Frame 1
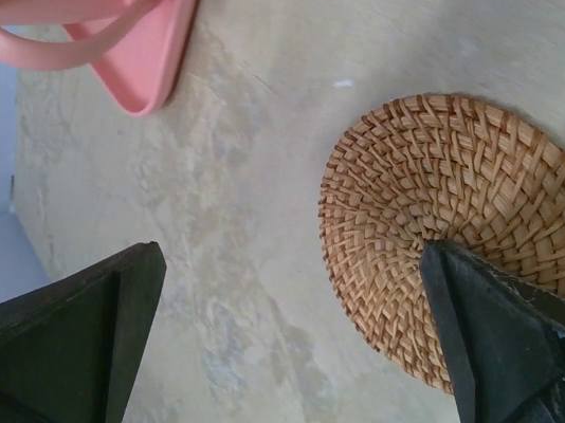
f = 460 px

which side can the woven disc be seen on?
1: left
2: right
2
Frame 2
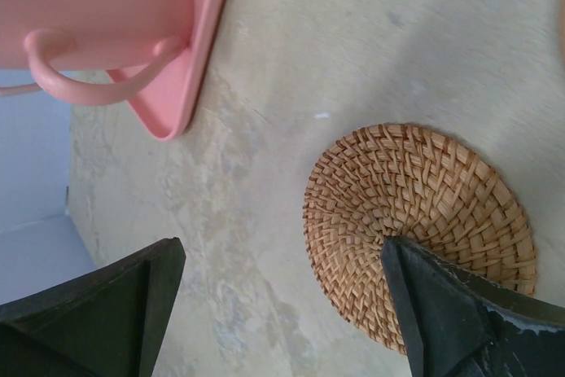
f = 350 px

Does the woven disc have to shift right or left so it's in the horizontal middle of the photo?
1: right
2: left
2
